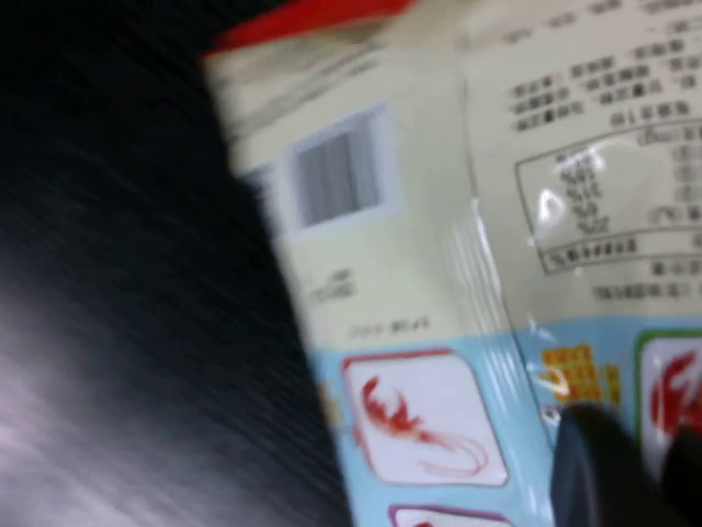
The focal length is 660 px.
At what distance from the camera does the point at <179, 135> appear in centimetres? 23 cm
what is distance of the point at <86, 150> to the camera
(Unit: centimetres) 23 cm
Along the viewing direction, how far away is the point at <214, 271> in centimetres? 23 cm
How far is the point at <86, 150> from the point at <25, 217> in centimetres? 3 cm
